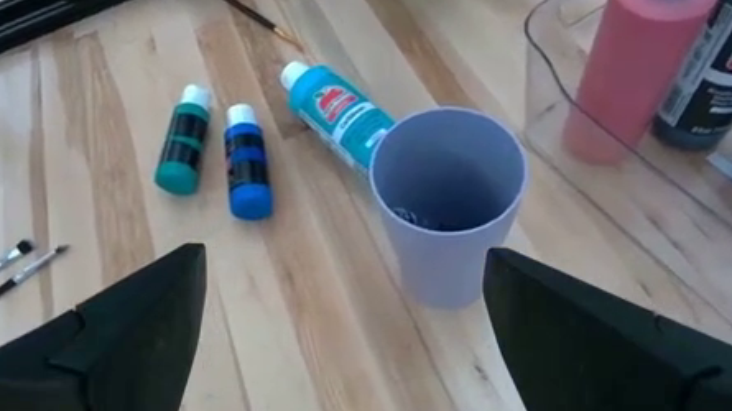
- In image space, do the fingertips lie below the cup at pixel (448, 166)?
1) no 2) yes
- 2
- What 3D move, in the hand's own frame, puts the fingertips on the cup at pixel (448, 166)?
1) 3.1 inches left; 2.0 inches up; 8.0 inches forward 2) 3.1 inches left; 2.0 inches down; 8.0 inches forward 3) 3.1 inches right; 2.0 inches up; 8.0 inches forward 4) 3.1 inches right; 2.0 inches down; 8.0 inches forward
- 4
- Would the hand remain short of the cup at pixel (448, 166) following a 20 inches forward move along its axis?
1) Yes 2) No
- 2
